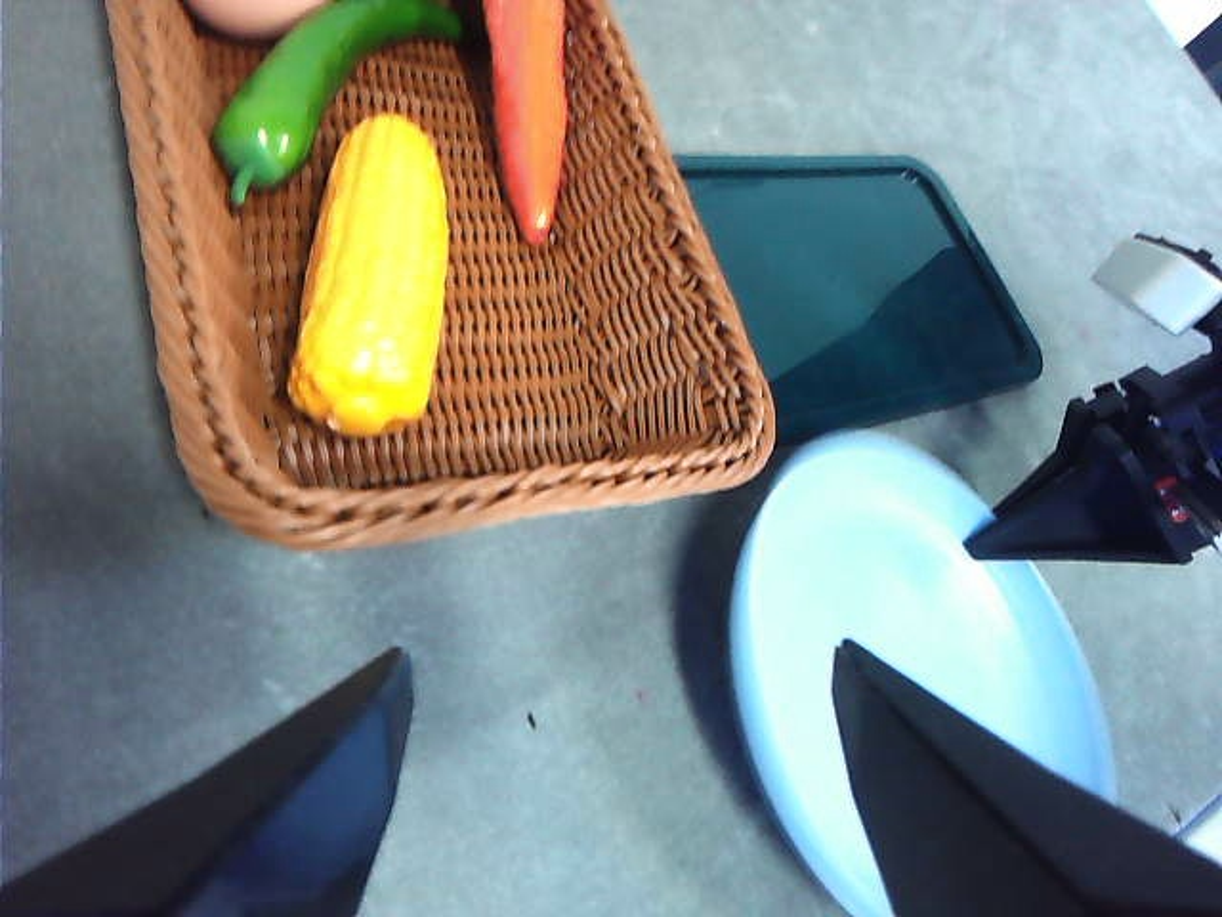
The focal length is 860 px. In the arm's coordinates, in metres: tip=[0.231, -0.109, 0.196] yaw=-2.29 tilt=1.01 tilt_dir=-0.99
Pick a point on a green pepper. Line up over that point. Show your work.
Green pepper: pixel (308, 86)
Where the gripper would land: (399, 869)
Gap right in the picture: about -0.081 m
Gap up in the picture: about 0.258 m
Picture right, in the arm's axes = (cos(yaw), sin(yaw)) = (cos(-2.29), sin(-2.29)) = (-0.659, -0.752)
Picture up, in the arm's axes = (-sin(yaw), cos(yaw)) = (0.752, -0.659)
Move = gap right * picture right + gap up * picture up = -0.081 * (-0.659, -0.752) + 0.258 * (0.752, -0.659) = (0.247, -0.109) m
New position = tip + move = (0.231, -0.109) + (0.247, -0.109) = (0.478, -0.218) m
Distance to move = sqrt(0.247^2 + (-0.109)^2) = 0.270 m
Lined up already (within 0.02 m)? 0.270 >= 0.02, so no
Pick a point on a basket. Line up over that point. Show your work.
Basket: pixel (669, 365)
Where the gripper would land: (399, 869)
Gap right in the picture: about 0.072 m
Gap up in the picture: about 0.177 m
Picture right, in the arm's axes = (cos(yaw), sin(yaw)) = (cos(-2.29), sin(-2.29)) = (-0.659, -0.752)
Picture up, in the arm's axes = (-sin(yaw), cos(yaw)) = (0.752, -0.659)
Move = gap right * picture right + gap up * picture up = 0.072 * (-0.659, -0.752) + 0.177 * (0.752, -0.659) = (0.086, -0.171) m
New position = tip + move = (0.231, -0.109) + (0.086, -0.171) = (0.317, -0.280) m
Distance to move = sqrt(0.086^2 + (-0.171)^2) = 0.191 m
Lined up already (within 0.02 m)? 0.191 >= 0.02, so no
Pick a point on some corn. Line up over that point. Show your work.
Corn: pixel (373, 268)
Where the gripper would land: (399, 869)
Gap right in the picture: about -0.044 m
Gap up in the picture: about 0.166 m
Picture right, in the arm's axes = (cos(yaw), sin(yaw)) = (cos(-2.29), sin(-2.29)) = (-0.659, -0.752)
Picture up, in the arm's axes = (-sin(yaw), cos(yaw)) = (0.752, -0.659)
Move = gap right * picture right + gap up * picture up = -0.044 * (-0.659, -0.752) + 0.166 * (0.752, -0.659) = (0.154, -0.076) m
New position = tip + move = (0.231, -0.109) + (0.154, -0.076) = (0.385, -0.185) m
Distance to move = sqrt(0.154^2 + (-0.076)^2) = 0.172 m
Lined up already (within 0.02 m)? 0.172 >= 0.02, so no
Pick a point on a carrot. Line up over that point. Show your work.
Carrot: pixel (529, 98)
Where the gripper would land: (399, 869)
Gap right in the picture: about 0.003 m
Gap up in the picture: about 0.290 m
Picture right, in the arm's axes = (cos(yaw), sin(yaw)) = (cos(-2.29), sin(-2.29)) = (-0.659, -0.752)
Picture up, in the arm's axes = (-sin(yaw), cos(yaw)) = (0.752, -0.659)
Move = gap right * picture right + gap up * picture up = 0.003 * (-0.659, -0.752) + 0.290 * (0.752, -0.659) = (0.216, -0.193) m
New position = tip + move = (0.231, -0.109) + (0.216, -0.193) = (0.447, -0.302) m
Distance to move = sqrt(0.216^2 + (-0.193)^2) = 0.290 m
Lined up already (within 0.02 m)? 0.290 >= 0.02, so no
